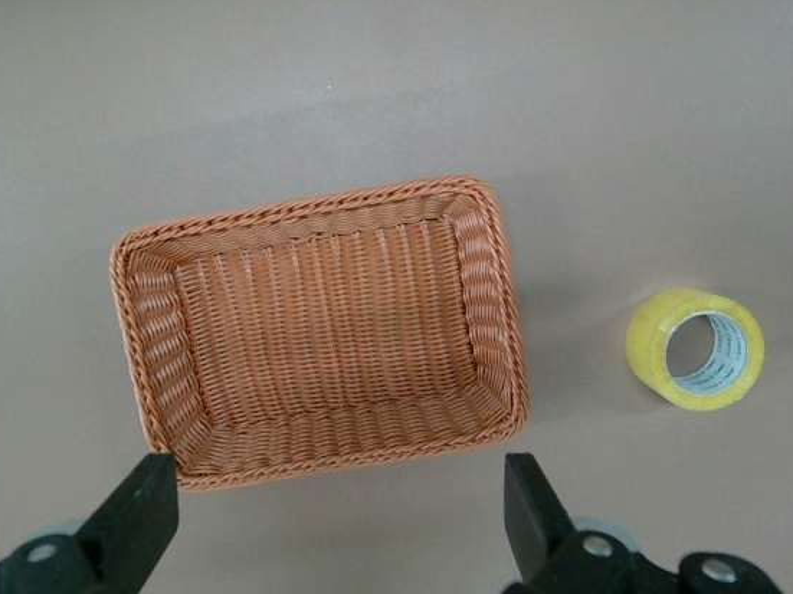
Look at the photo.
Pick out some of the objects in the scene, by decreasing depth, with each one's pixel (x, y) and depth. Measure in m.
brown wicker basket: [370, 325]; 0.543 m
yellow tape roll: [736, 361]; 0.527 m

